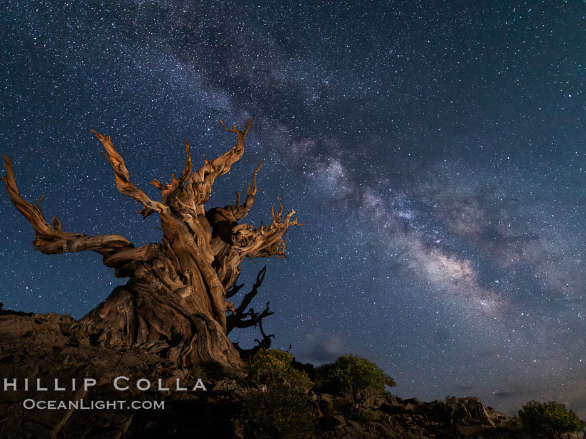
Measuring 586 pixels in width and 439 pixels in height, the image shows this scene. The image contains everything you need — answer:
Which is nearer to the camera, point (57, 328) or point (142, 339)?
point (57, 328)

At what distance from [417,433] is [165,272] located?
1165 cm

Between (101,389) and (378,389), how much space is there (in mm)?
11319

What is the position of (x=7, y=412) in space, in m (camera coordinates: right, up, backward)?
(-5.60, -3.78, -6.12)

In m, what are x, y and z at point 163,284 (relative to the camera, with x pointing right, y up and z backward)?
(-5.97, -3.01, -14.60)

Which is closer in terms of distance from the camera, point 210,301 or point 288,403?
point 288,403

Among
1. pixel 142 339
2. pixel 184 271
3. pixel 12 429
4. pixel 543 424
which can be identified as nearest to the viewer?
pixel 12 429

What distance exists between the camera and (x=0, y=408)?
20.4 ft

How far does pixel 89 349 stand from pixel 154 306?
4.26 metres

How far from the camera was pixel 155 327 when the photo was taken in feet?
45.2

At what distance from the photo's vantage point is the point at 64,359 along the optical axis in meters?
8.00

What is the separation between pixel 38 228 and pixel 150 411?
452 inches

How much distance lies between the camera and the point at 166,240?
16.0m

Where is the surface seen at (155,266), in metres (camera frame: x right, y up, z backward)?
(-6.46, -2.21, -14.86)

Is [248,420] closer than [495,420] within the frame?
Yes

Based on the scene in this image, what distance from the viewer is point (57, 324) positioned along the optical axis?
35.1ft

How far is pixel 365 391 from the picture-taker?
12.9 metres

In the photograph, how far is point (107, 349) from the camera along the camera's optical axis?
33.3ft

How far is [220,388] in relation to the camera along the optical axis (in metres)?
8.93

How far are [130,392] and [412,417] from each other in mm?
8888

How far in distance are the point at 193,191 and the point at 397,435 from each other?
1371 cm

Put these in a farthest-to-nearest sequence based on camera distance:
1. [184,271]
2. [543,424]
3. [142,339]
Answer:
[184,271] > [142,339] > [543,424]

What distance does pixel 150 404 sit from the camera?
7.31 meters
